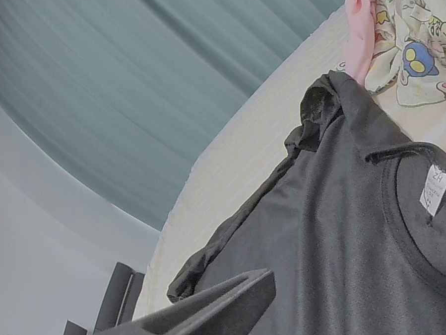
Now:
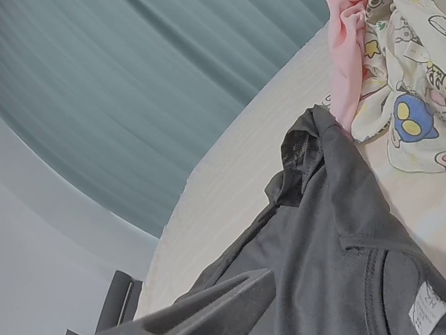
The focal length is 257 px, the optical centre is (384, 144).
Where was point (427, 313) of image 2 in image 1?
[435, 188]
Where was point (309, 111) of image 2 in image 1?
[325, 76]
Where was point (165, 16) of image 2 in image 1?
[172, 9]
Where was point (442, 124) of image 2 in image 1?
[441, 65]
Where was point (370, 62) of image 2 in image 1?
[381, 27]
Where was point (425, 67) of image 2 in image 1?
[427, 24]
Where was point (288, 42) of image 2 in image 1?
[292, 35]
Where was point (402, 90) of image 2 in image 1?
[409, 40]
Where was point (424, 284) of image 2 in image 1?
[432, 166]
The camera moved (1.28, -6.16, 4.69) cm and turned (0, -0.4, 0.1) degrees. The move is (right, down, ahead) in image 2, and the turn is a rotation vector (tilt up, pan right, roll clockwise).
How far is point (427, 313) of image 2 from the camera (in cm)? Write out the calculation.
Same point in image 1: (435, 188)
Lens distortion: too large to triangulate
Estimated depth ≈ 12.6 cm
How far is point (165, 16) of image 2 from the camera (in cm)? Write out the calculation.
Same point in image 1: (172, 9)
Lens distortion: too large to triangulate
Estimated depth ≈ 108.1 cm
